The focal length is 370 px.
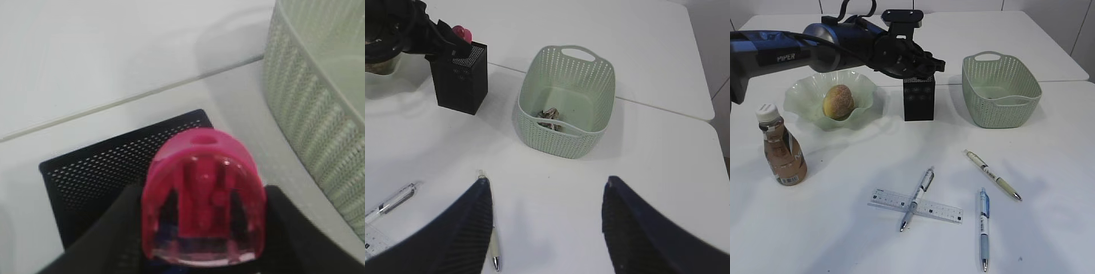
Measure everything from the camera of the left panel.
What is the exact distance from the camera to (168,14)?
36.1 centimetres

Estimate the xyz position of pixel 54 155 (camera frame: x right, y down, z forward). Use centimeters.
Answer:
(-9.0, 1.3, 26.7)

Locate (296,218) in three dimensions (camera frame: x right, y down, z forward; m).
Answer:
(0.029, 0.021, 0.095)

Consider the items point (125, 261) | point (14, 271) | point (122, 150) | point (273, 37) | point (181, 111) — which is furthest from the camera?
point (181, 111)

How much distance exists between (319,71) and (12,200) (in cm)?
20.8

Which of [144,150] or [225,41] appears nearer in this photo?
[144,150]

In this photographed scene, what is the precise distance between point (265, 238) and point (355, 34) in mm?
293

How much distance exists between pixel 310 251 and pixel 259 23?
0.324 metres

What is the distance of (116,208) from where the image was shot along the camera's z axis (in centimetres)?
10.2

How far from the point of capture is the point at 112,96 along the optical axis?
0.992ft

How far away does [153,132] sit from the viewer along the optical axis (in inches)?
6.40

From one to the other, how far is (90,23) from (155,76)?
0.279 ft

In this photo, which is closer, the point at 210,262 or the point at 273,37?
the point at 210,262

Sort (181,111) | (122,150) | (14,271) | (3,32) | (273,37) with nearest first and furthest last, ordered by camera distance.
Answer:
(122,150) → (14,271) → (273,37) → (181,111) → (3,32)

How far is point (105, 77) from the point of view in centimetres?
31.2

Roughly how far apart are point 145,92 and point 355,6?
19.5 centimetres

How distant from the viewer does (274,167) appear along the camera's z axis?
276 mm

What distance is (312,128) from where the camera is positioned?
0.783ft

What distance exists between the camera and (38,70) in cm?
30.8

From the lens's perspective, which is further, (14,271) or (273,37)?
(273,37)

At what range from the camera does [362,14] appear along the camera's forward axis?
31.9 centimetres

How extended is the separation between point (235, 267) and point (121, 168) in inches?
2.55

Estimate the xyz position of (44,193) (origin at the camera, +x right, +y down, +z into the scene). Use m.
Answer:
(-0.091, 0.037, 0.252)
